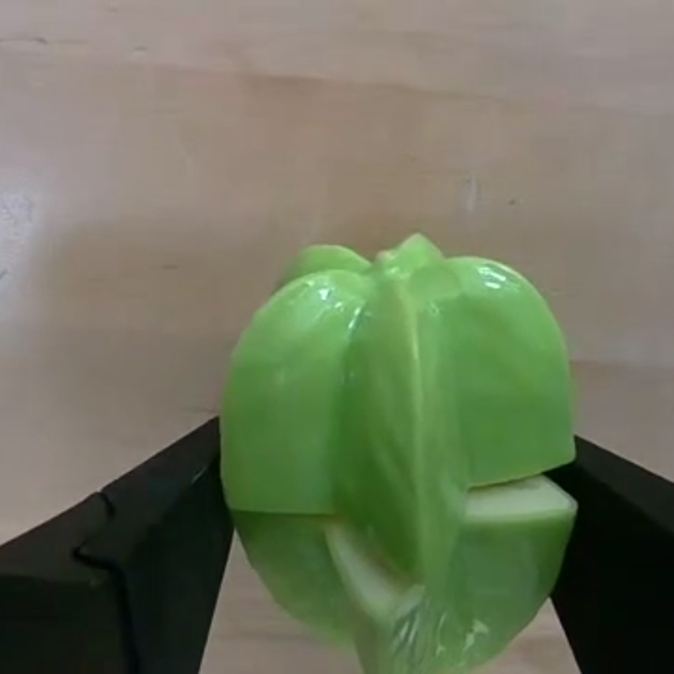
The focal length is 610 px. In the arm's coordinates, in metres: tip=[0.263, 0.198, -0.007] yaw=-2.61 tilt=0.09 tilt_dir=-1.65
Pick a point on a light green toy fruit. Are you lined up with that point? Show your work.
Light green toy fruit: at (395, 476)
Going straight down, the gripper lands at: (387, 448)
Error right in the image ≈ -0.003 m
Error up in the image ≈ 0.011 m, after correcting for the viewing angle (in raw pixels, the point is below the landing spot)
Image right, in the arm's axes = (cos(yaw), sin(yaw)) = (cos(-2.61), sin(-2.61)) = (-0.862, -0.507)
Image up, in the arm's axes = (-sin(yaw), cos(yaw)) = (0.507, -0.862)
Move = error right × image right + error up × image up = -0.003 × (-0.862, -0.507) + 0.011 × (0.507, -0.862) = (0.008, -0.008) m
Goal = tip + move = (0.263, 0.198) + (0.008, -0.008) = (0.271, 0.190) m
Distance to move = √(0.008² + (-0.008)²) = 0.011 m
Lined up (within 0.02 m)? 0.011 < 0.02, so yes
